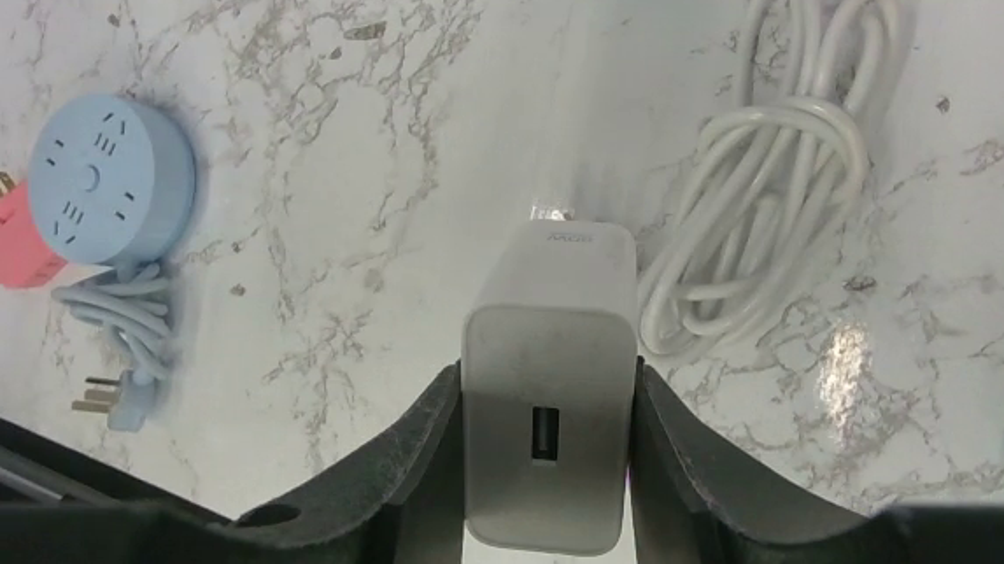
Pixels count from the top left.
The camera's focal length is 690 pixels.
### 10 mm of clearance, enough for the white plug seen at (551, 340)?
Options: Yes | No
No

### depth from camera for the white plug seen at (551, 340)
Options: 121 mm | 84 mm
121 mm

